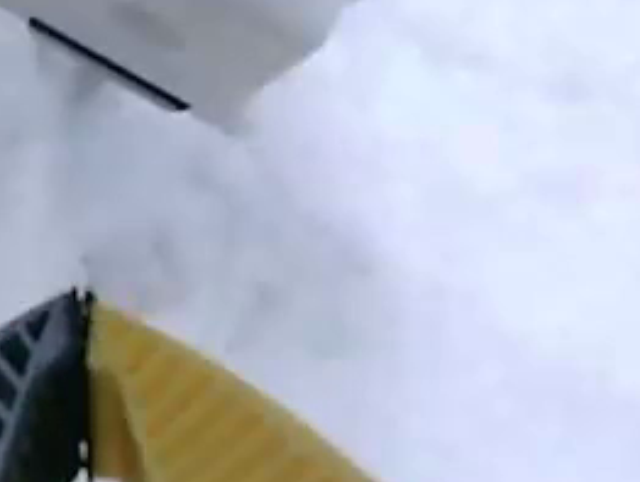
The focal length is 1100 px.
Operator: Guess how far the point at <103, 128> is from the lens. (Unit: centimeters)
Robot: 20 cm
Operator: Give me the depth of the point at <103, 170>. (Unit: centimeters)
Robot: 20 cm
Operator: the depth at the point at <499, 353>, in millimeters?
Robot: 208 mm
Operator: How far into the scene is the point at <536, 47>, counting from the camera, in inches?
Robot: 9 in
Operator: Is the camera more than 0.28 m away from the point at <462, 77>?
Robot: nope
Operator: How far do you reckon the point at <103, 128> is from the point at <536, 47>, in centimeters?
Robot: 9 cm
